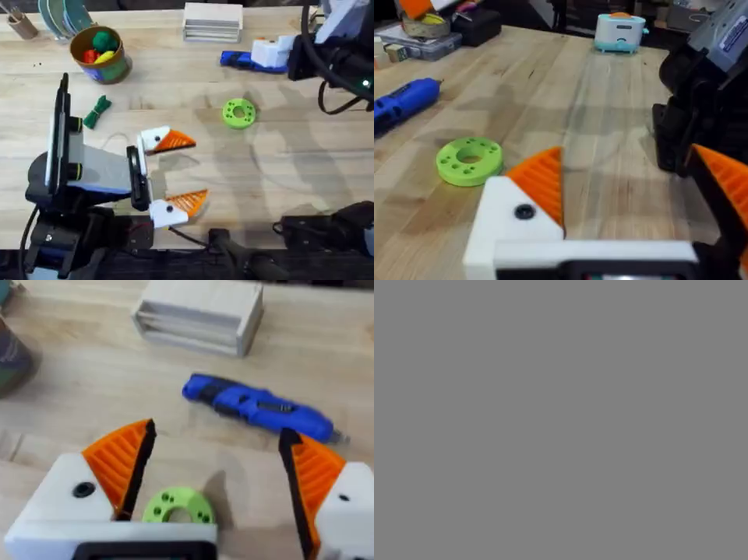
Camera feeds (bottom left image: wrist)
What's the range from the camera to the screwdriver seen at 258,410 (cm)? That's 35.9 centimetres.
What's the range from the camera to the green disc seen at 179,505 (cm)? That's 34.3 centimetres.
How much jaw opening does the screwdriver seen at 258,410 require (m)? 0.048 metres or so.
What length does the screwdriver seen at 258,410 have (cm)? It comes to about 22.0 centimetres.
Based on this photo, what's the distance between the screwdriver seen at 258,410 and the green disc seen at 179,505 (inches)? 6.0 inches or so.
